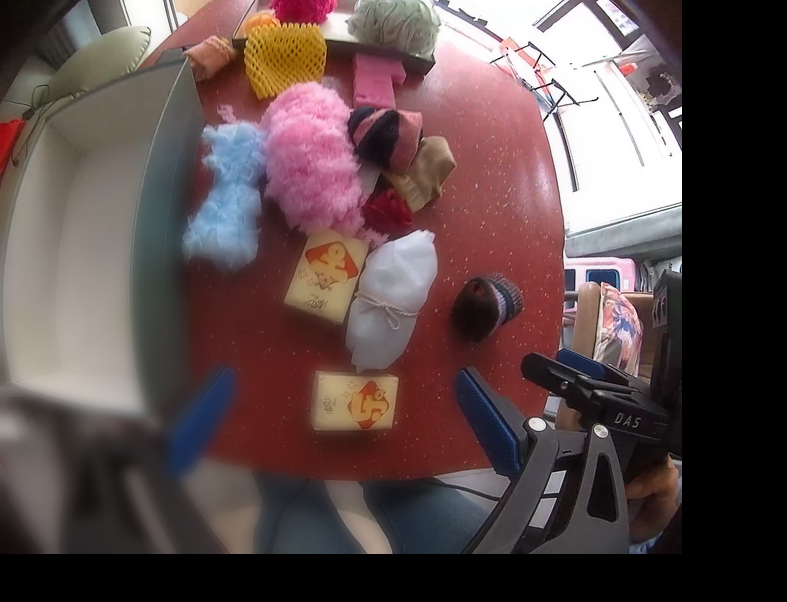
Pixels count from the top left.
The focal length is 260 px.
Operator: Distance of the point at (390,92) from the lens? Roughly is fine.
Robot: 258mm.
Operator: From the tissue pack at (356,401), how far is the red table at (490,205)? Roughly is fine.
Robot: 312mm.
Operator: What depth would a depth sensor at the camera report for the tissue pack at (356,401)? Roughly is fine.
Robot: 222mm.
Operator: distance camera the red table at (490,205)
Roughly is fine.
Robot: 318mm.
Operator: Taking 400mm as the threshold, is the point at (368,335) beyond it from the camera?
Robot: No.
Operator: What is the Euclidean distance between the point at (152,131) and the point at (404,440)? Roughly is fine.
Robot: 457mm.
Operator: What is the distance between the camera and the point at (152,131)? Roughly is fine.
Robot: 195mm.
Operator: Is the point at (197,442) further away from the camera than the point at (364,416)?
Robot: No.
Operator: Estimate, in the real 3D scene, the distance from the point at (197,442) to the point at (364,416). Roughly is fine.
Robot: 177mm.
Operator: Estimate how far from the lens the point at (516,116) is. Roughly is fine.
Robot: 366mm.
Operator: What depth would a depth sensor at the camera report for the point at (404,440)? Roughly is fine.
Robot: 263mm.
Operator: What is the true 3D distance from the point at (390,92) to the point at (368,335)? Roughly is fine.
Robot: 292mm.
